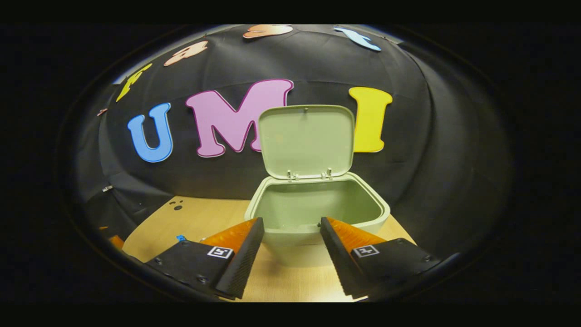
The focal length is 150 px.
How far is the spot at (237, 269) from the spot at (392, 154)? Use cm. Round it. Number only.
64

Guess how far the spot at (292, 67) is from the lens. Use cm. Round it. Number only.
34

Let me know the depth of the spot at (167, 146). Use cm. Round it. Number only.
42

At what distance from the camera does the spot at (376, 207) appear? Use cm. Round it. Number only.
20

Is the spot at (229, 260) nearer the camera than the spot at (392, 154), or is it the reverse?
spot at (229, 260)

